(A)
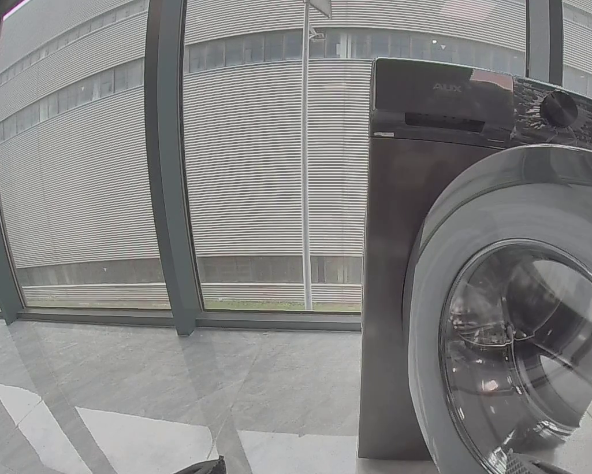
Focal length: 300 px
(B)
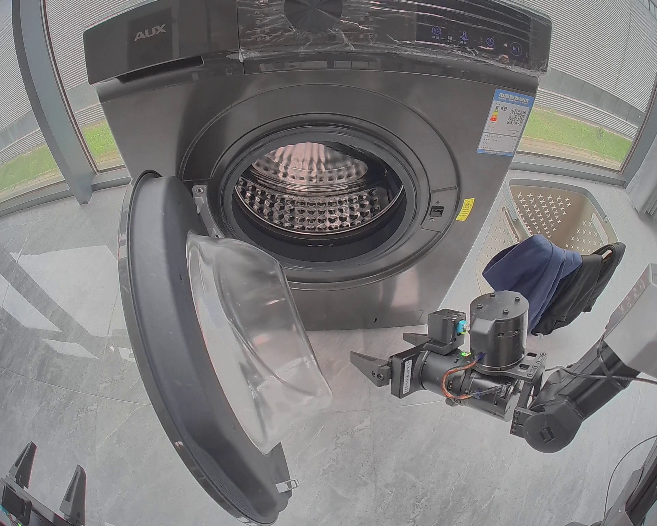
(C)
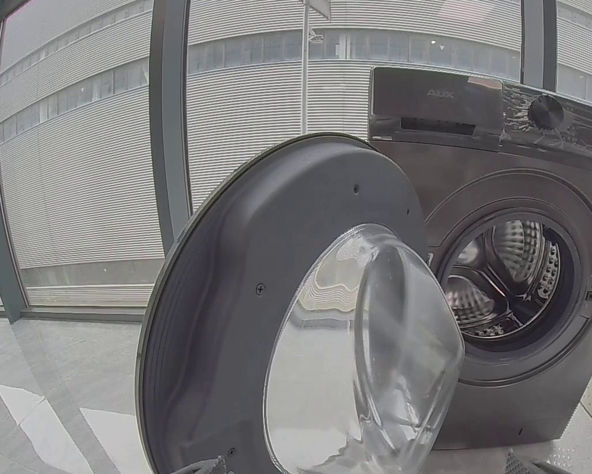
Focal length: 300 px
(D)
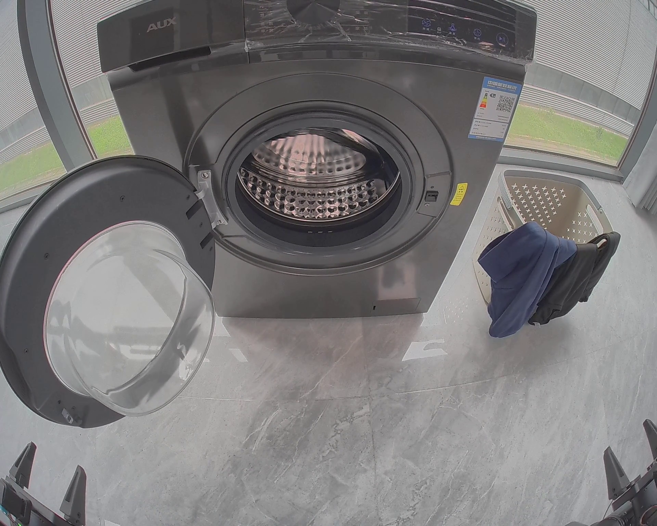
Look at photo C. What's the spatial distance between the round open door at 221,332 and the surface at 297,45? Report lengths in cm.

128.1 cm

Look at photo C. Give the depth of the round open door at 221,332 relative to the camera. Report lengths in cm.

17.6 cm

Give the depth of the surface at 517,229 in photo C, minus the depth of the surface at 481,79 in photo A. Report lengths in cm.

21.4 cm

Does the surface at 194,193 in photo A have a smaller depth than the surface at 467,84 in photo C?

no

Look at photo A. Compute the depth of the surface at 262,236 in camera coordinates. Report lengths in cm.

131.2 cm

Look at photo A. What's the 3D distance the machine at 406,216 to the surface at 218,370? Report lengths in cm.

90.8 cm

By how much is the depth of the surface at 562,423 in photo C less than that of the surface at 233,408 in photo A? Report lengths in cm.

34.6 cm

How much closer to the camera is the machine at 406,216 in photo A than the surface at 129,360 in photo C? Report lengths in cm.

68.5 cm

